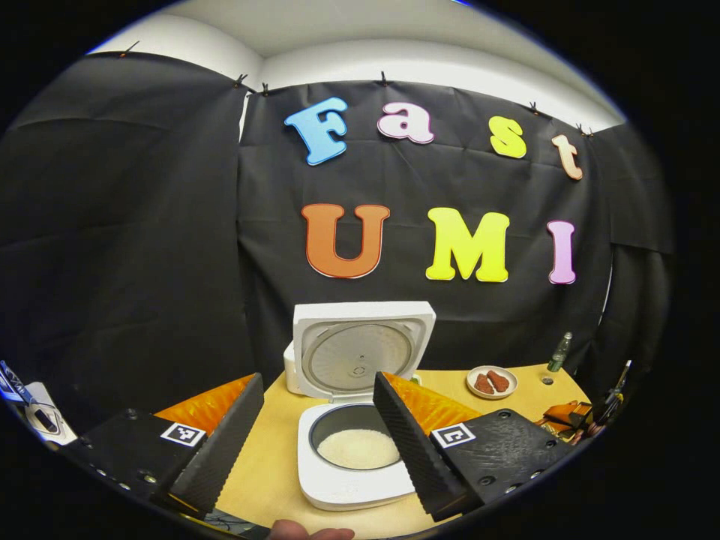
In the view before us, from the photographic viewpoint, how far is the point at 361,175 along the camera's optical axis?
0.791 meters

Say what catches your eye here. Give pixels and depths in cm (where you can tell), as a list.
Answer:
- white rice cooker (352, 457)
- green-labelled bottle (560, 352)
- small plate (491, 382): 62.7 cm

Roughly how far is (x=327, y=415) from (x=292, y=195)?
2.555 ft

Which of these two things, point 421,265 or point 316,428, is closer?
point 316,428

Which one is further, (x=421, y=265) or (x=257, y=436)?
(x=421, y=265)

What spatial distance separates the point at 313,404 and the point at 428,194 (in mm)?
838

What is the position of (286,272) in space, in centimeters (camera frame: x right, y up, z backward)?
(-26.4, -1.1, -83.8)

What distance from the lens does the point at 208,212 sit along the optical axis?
2.146ft

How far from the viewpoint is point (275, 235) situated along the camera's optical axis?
2.685 ft

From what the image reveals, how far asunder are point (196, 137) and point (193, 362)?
87.8 centimetres

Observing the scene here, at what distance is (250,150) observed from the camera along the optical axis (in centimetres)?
76.1

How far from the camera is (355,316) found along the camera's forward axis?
0.334m

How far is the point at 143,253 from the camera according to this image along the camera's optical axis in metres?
0.458

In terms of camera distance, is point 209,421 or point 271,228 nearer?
point 209,421

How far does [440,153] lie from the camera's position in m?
0.750

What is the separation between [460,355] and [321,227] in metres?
0.762

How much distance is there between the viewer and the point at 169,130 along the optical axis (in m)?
0.436

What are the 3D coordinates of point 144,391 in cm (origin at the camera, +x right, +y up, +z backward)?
(-64.8, -43.6, -41.4)
